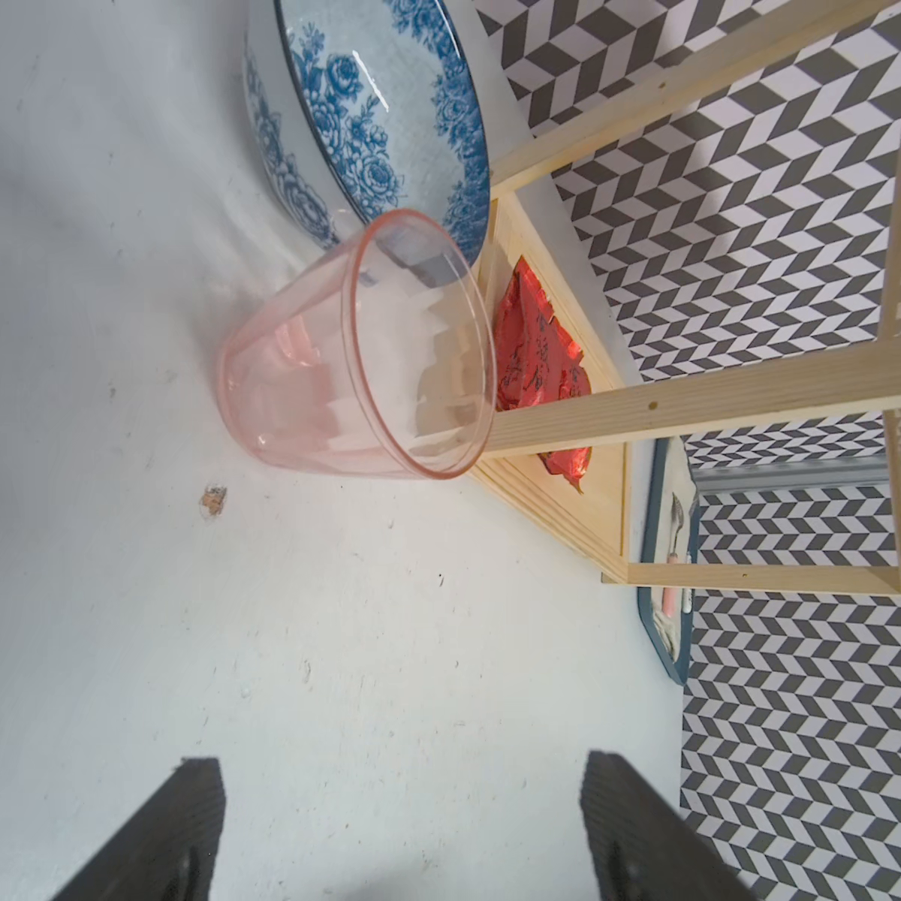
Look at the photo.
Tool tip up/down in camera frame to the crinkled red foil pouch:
up
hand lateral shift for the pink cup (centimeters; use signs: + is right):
-1
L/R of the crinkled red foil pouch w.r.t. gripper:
right
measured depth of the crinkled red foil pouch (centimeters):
30
